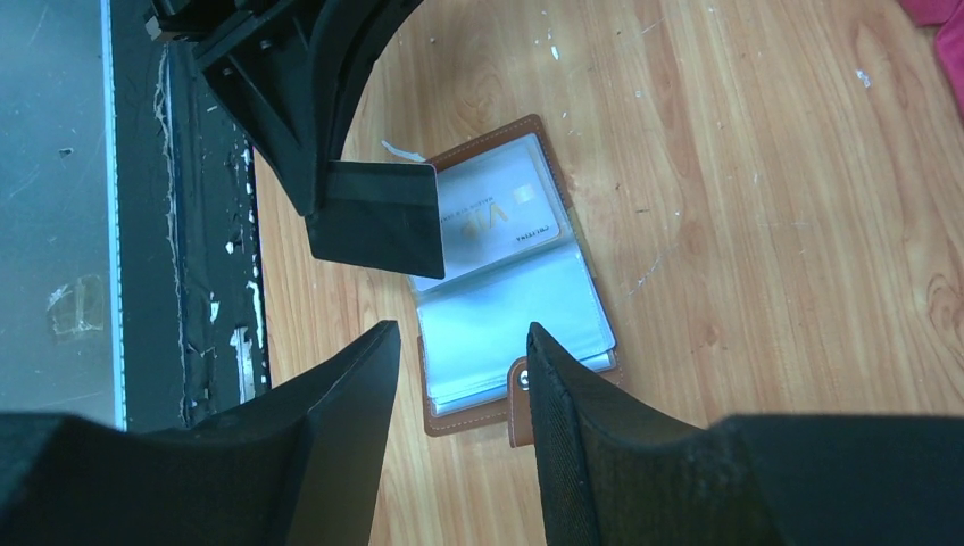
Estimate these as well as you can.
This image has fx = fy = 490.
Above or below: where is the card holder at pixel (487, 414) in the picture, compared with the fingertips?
below
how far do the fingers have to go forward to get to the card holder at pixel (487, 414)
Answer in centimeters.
1.9
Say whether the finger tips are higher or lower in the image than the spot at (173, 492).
higher
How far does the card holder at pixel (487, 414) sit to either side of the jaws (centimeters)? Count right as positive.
+1.0
